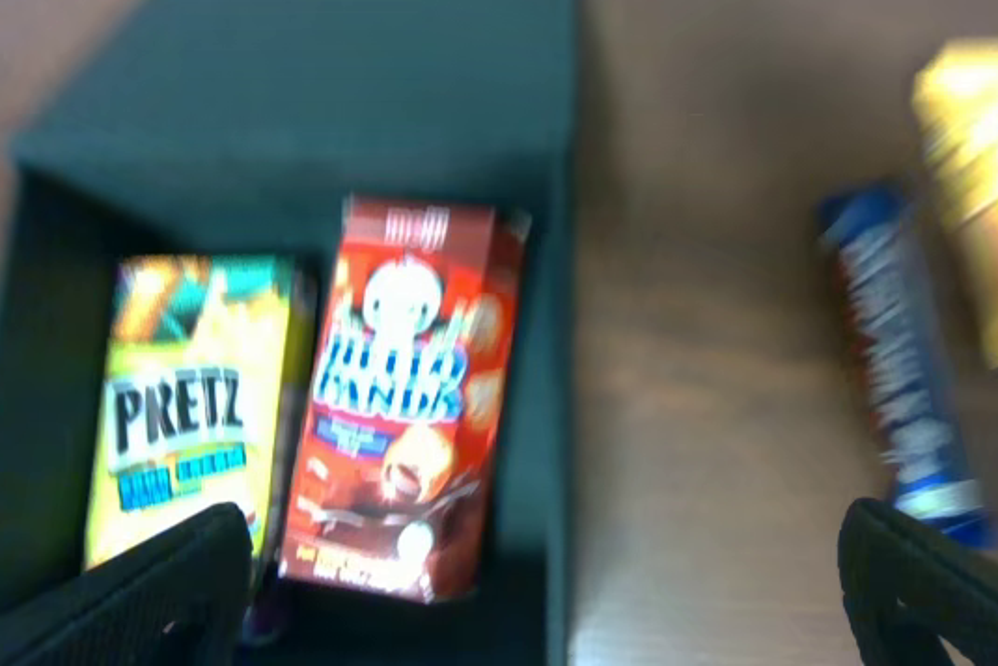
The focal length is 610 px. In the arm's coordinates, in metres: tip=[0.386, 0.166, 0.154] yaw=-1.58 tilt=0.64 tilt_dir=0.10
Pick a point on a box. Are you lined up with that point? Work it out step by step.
Box: at (202, 144)
Spot straight below the gripper: (565, 488)
Offset right in the image ≈ -0.121 m
Offset up in the image ≈ 0.116 m
Image right, in the arm's axes = (cos(yaw), sin(yaw)) = (cos(-1.58), sin(-1.58)) = (-0.009, -1.000)
Image up, in the arm's axes = (-sin(yaw), cos(yaw)) = (1.000, -0.009)
Move = offset right × image right + offset up × image up = -0.121 × (-0.009, -1.000) + 0.116 × (1.000, -0.009) = (0.117, 0.120) m
Target = tip + move = (0.386, 0.166) + (0.117, 0.120) = (0.503, 0.286) m
Length of the move = √(0.117² + 0.120²) = 0.168 m
Lined up (within 0.02 m)? 0.168 ≥ 0.02, so no
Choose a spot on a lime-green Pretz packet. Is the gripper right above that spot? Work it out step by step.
Lime-green Pretz packet: at (211, 336)
Spot straight below the gripper: (565, 488)
Offset right in the image ≈ -0.143 m
Offset up in the image ≈ 0.060 m
Image right, in the arm's axes = (cos(yaw), sin(yaw)) = (cos(-1.58), sin(-1.58)) = (-0.009, -1.000)
Image up, in the arm's axes = (-sin(yaw), cos(yaw)) = (1.000, -0.009)
Move = offset right × image right + offset up × image up = -0.143 × (-0.009, -1.000) + 0.060 × (1.000, -0.009) = (0.061, 0.142) m
Target = tip + move = (0.386, 0.166) + (0.061, 0.142) = (0.447, 0.308) m
Length of the move = √(0.061² + 0.142²) = 0.155 m
Lined up (within 0.02 m)? 0.155 ≥ 0.02, so no
